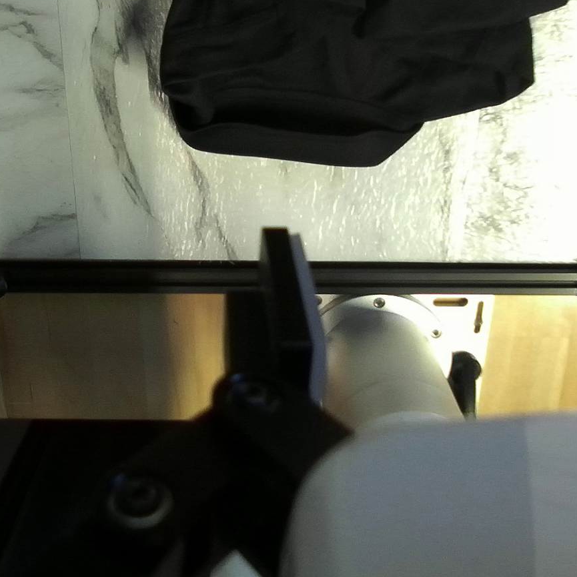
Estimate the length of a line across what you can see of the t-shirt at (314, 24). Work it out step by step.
Actual span ≈ 24.7 cm
Opposite edges: (166, 24), (528, 24)
Span in pixels = 528 - 166 = 362 px
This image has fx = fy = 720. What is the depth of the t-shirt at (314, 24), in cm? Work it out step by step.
Depth = focal length * actual span / span in pixels = 720 * 24.7 / 362 = 49.1 cm
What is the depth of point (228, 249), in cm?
58.9
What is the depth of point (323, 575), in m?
0.065
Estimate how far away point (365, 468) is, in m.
0.073
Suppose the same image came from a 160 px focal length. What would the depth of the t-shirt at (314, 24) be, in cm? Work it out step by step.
Depth = focal length * actual span / span in pixels = 160 * 24.7 / 362 = 10.9 cm
